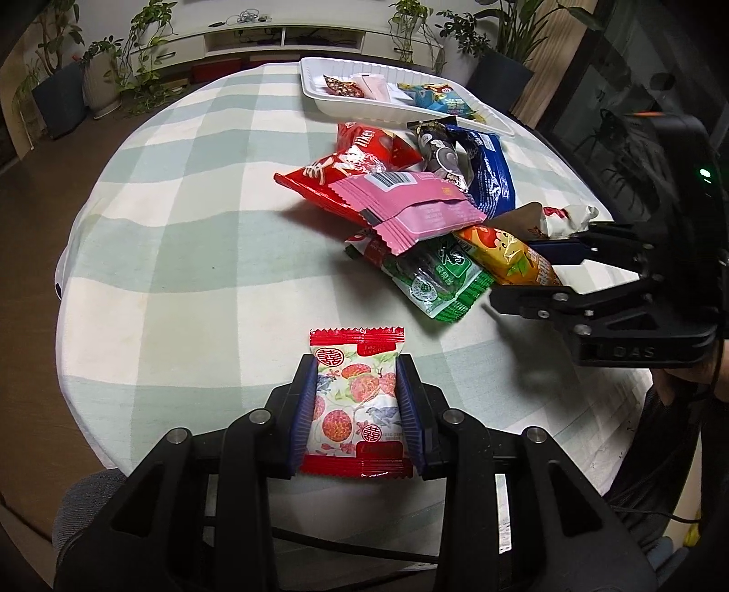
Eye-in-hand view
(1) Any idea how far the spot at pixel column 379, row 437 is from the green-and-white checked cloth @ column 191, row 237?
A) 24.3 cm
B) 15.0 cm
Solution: B
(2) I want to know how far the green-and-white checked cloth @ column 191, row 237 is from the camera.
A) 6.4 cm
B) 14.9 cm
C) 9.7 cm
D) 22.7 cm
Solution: B
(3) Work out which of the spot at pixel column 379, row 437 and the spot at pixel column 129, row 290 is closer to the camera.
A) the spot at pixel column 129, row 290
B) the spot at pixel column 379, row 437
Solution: B
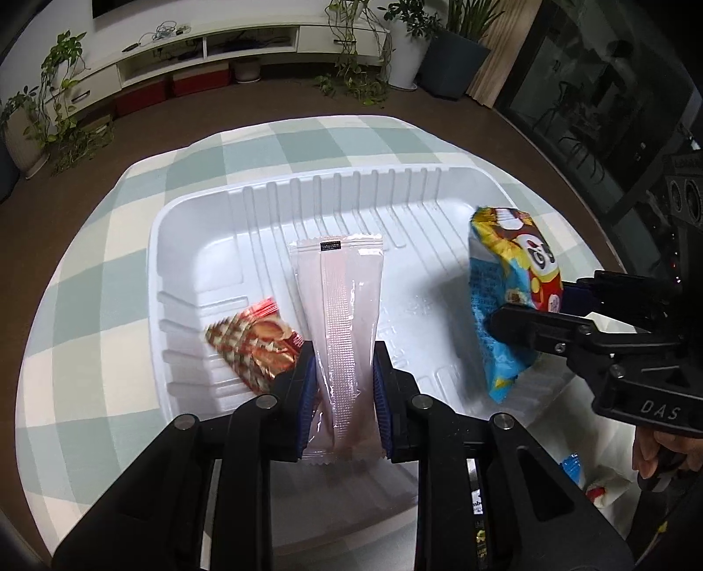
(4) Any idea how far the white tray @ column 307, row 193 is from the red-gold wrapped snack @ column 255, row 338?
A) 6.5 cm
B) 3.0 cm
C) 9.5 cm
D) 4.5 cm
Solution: C
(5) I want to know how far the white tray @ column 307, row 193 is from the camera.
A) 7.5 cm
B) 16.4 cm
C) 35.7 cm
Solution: B
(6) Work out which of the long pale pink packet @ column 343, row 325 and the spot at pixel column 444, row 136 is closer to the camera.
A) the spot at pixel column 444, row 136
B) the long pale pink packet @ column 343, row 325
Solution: B
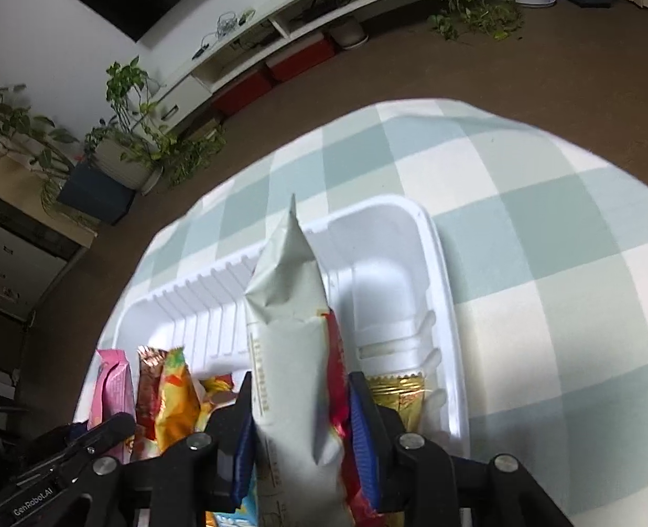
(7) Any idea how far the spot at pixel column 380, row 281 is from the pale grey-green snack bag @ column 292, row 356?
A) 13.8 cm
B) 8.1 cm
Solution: B
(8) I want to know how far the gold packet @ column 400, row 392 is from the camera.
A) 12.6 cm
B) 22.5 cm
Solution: A
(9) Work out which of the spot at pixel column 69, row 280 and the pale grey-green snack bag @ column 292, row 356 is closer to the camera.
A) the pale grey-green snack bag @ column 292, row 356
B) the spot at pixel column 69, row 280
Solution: A
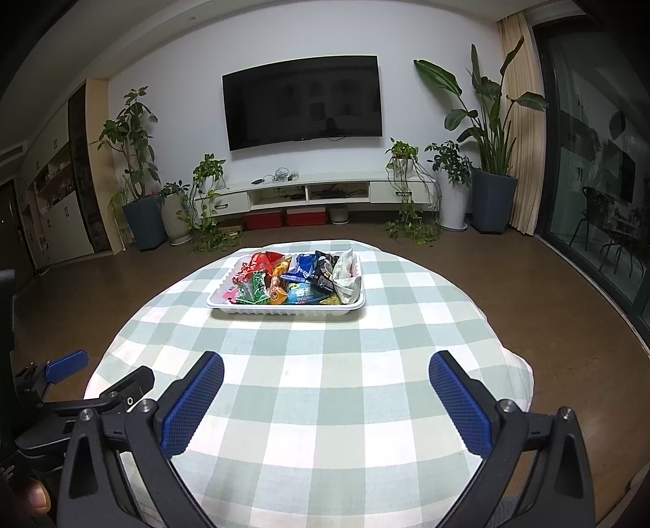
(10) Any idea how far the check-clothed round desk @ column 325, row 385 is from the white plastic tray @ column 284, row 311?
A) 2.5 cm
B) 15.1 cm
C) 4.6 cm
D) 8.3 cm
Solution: B
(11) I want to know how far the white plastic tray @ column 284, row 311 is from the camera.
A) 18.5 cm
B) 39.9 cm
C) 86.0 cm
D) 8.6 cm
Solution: B
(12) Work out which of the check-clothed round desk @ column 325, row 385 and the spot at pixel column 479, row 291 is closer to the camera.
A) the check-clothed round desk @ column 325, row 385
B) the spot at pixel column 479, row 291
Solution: A
